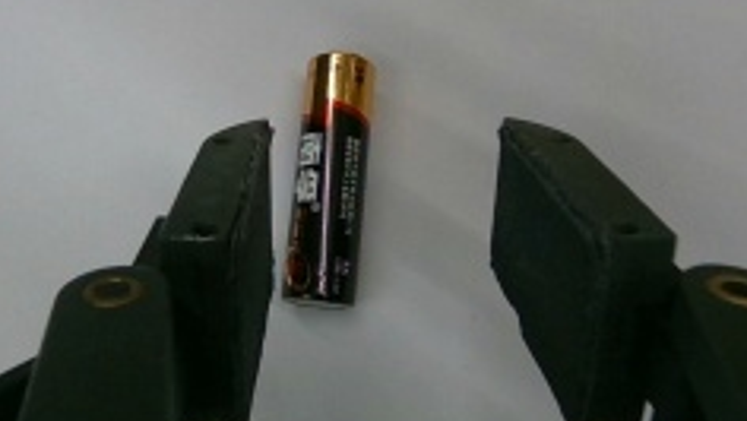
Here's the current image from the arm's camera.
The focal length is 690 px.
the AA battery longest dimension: 1.9 inches
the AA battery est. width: 0.5 inches
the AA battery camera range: 5.2 inches
